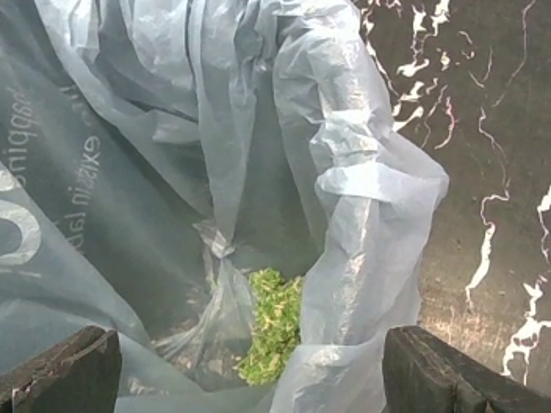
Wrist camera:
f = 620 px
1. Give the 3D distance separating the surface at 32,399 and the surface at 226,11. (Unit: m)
0.14 meters.
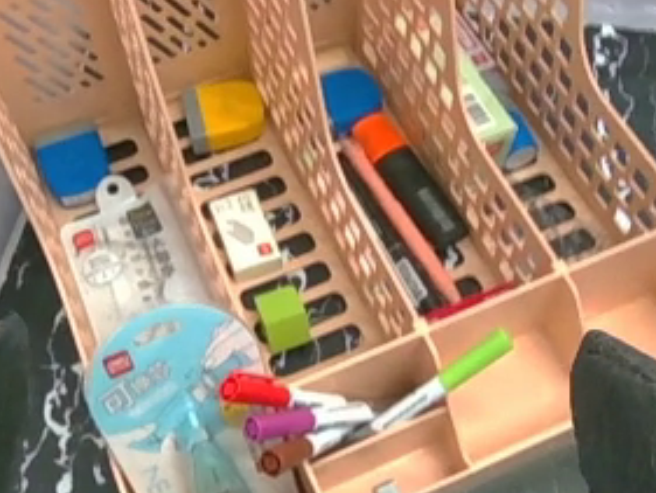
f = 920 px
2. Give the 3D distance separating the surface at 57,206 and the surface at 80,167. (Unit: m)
0.03 meters.
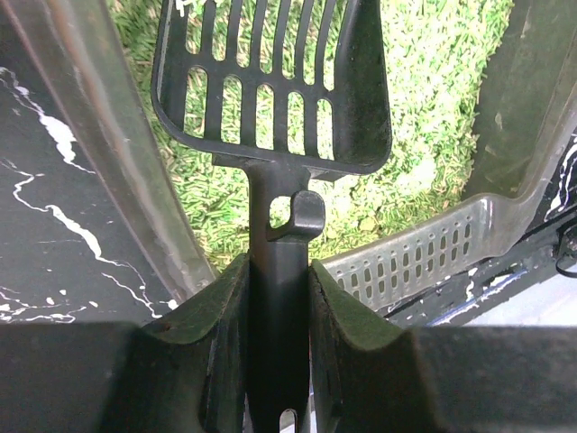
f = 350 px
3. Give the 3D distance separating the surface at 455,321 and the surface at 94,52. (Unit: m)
0.53 meters.
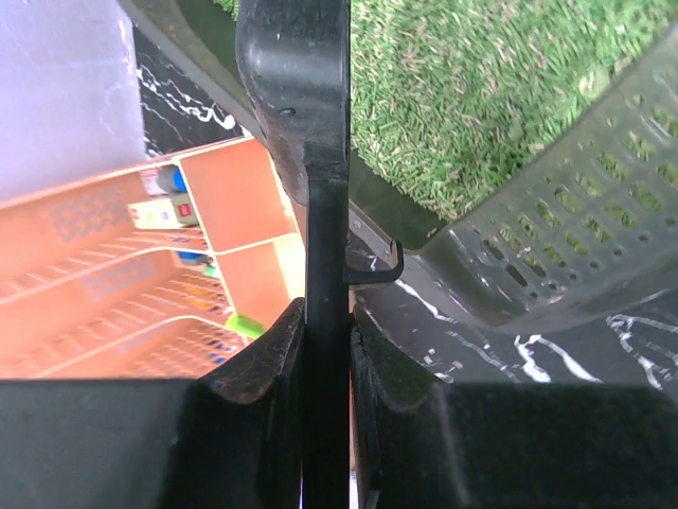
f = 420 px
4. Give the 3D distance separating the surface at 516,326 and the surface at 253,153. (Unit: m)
0.26 meters.
